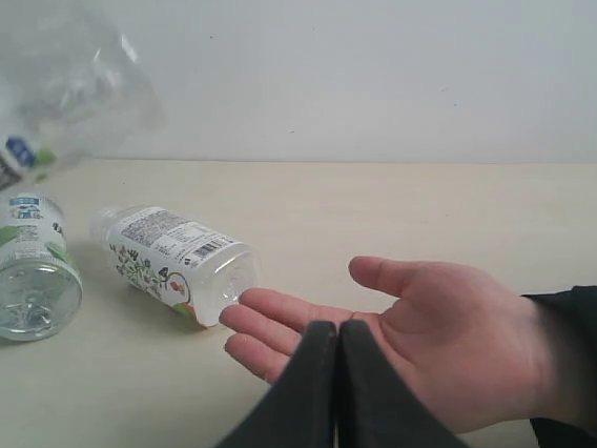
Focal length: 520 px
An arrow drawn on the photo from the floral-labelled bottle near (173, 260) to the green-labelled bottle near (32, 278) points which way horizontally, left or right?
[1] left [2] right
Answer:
1
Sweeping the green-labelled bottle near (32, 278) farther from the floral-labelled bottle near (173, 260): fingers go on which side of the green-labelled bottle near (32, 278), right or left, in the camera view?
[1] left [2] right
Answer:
2
